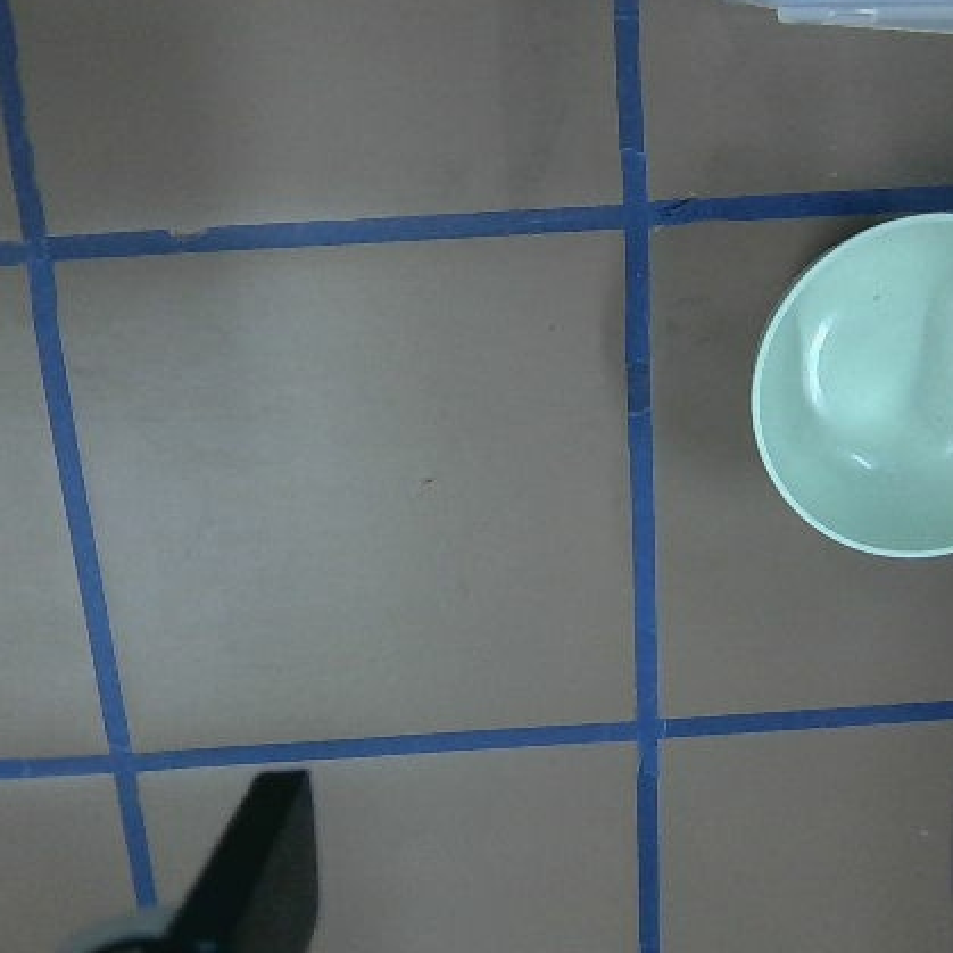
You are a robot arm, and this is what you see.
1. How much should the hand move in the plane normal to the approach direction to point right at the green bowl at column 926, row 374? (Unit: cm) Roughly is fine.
right 15 cm / up 4 cm
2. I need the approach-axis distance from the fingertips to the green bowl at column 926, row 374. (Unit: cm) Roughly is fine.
~30 cm
